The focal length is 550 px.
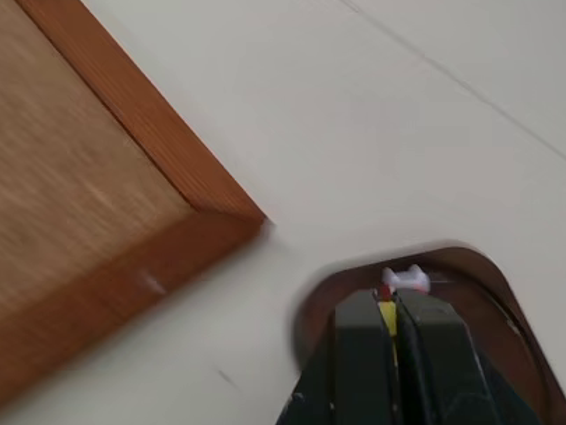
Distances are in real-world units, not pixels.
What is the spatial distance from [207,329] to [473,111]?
0.582 feet

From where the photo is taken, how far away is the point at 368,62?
257 mm

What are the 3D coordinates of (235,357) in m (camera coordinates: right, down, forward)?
(-0.013, 0.042, 0.157)

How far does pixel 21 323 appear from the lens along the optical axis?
136 mm

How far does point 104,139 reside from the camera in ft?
0.567

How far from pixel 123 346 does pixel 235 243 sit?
4.2 centimetres

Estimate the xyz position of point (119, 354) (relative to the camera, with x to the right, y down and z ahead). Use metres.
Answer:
(-0.044, 0.038, 0.148)

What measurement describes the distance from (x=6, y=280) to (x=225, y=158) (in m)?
0.081

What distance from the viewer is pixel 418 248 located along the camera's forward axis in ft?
0.676

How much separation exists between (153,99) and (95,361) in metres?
0.085

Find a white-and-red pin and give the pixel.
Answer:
[407,281]

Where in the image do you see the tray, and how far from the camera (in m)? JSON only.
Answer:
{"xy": [523, 344], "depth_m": 0.187}

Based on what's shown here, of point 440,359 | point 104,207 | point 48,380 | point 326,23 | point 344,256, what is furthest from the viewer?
point 326,23

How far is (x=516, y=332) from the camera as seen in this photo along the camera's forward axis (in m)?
0.188

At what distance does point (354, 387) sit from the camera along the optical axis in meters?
0.065

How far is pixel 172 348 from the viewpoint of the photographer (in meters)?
0.153

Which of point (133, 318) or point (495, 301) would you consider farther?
point (495, 301)

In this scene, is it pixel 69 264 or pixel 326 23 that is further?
pixel 326 23

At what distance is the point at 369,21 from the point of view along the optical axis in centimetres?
27.4
